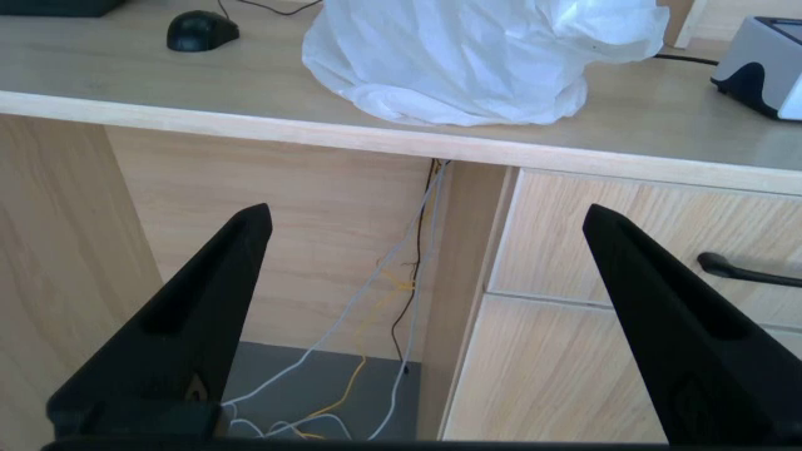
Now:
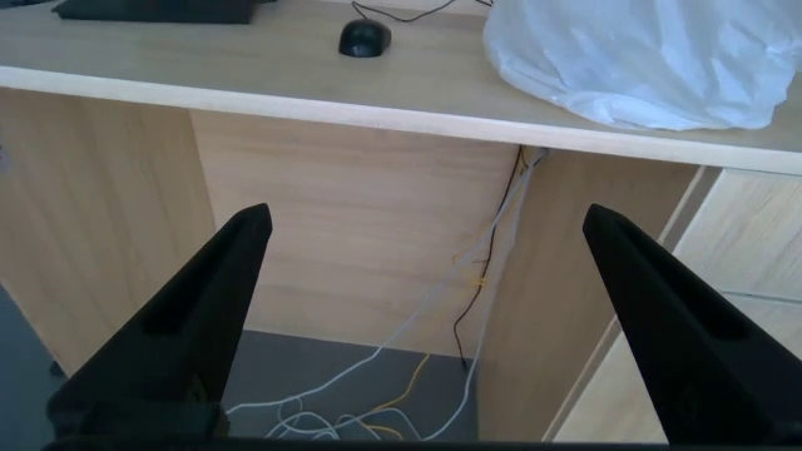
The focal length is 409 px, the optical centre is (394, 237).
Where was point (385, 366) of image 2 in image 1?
[317, 369]
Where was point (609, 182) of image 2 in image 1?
[475, 182]
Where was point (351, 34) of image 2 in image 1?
[180, 27]
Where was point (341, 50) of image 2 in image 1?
[169, 45]
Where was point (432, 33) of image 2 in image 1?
[302, 26]
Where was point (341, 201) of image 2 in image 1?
[262, 202]
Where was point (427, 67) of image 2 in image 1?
[253, 61]
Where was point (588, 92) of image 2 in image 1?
[372, 85]
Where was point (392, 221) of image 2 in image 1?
[316, 222]
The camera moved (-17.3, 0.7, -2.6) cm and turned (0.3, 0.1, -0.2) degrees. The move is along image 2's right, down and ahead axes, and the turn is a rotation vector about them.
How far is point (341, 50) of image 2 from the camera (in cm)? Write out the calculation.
Match in image 1: (169, 45)
Lens distortion: small
Without the rotation = (169, 45) rotated by (-0.3, -0.1, 0.2) degrees = (169, 47)
Parallax in x = 169 − 341 = -172 px
Pixels from centre = 169 − 394 = -225 px
Depth = (focal length × move right − pixels from centre × move ahead) ÷ parallax = (409 × (-17.3) − (-225) × (-2.6)) ÷ (-172) = (-7075.7 − 585) ÷ (-172) = -7660.7 ÷ (-172) = 44.5 cm
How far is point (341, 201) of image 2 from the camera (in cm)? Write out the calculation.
Match in image 1: (262, 202)
Lens distortion: small
Without the rotation = (262, 202) rotated by (-0.3, -0.1, 0.2) degrees = (261, 204)
Parallax in x = 261 − 341 = -80 px
Pixels from centre = 261 − 394 = -133 px
Depth = (focal length × move right − pixels from centre × move ahead) ÷ parallax = (409 × (-17.3) − (-133) × (-2.6)) ÷ (-80) = (-7075.7 − 345.8) ÷ (-80) = -7421.5 ÷ (-80) = 92.8 cm
